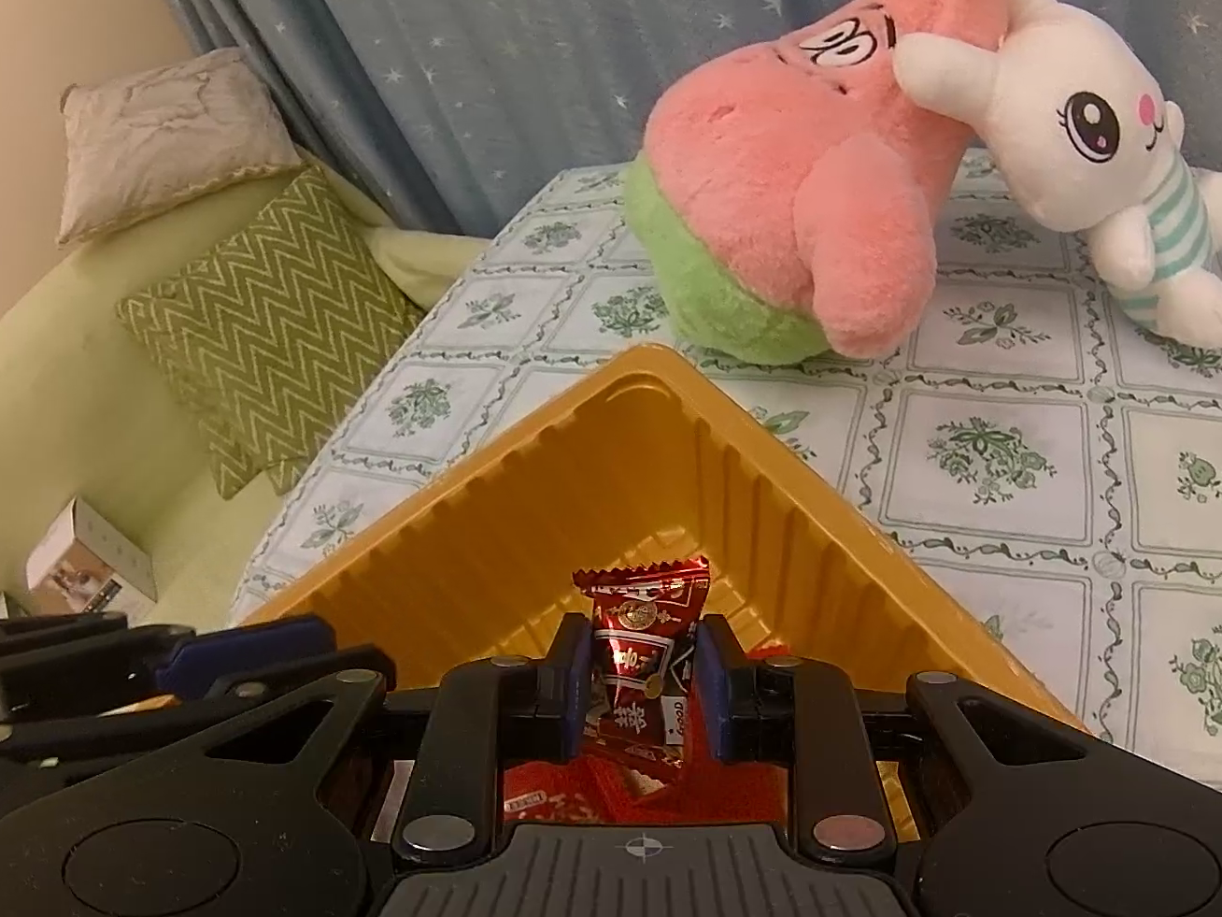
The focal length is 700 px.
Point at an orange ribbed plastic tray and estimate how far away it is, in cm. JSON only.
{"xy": [642, 464], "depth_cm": 26.1}
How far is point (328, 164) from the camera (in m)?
1.045
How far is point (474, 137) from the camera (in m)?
0.960
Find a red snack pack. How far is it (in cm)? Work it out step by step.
Location: (646, 611)
Edge pixels: (641, 567), (654, 777)
Size in the image = √((654 - 641)² + (777 - 567)²) = 210 px
Real size ≈ 4.5 cm
Distance from the camera = focal length · real size / size in the image = 700 · 4.5 / 210 = 15.0 cm
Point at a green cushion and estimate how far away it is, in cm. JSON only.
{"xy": [273, 329], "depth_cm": 92.4}
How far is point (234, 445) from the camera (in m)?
0.966
